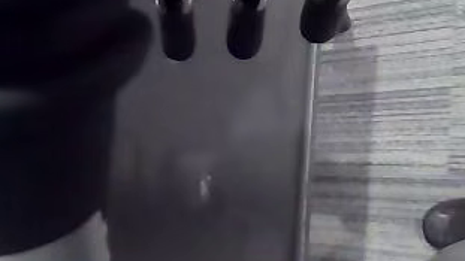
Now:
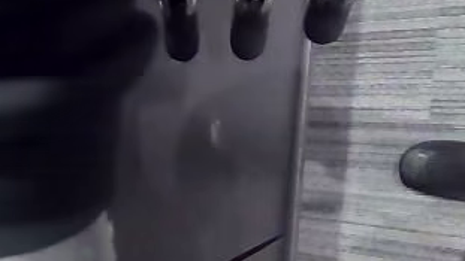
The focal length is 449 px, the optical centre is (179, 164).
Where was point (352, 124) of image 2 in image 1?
[370, 179]
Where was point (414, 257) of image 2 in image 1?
out of view
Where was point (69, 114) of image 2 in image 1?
on the gripper
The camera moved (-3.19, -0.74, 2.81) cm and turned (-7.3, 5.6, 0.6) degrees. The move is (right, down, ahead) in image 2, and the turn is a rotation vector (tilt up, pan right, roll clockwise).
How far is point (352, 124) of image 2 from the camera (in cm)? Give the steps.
In image 1: (370, 179)
Lens distortion: small
With the camera's turn undone = (370, 179) rotated by (7.3, -5.6, -0.6) degrees = (321, 120)
Disparity in x = 321 - 352 = -31 px
Pixels from centre = 321 - 179 = 142 px
Depth = (focal length · move right - pixels from centre · move ahead) / disparity = (449 · (-3.19) - 142 · 2.81) / (-31) = (-1432.31 - 399.02) / (-31) = -1831.33 / (-31) = 59.1 cm
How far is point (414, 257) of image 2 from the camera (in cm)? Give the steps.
In image 1: out of view, so can't triangulate
Estimated depth ≈ 55.6 cm
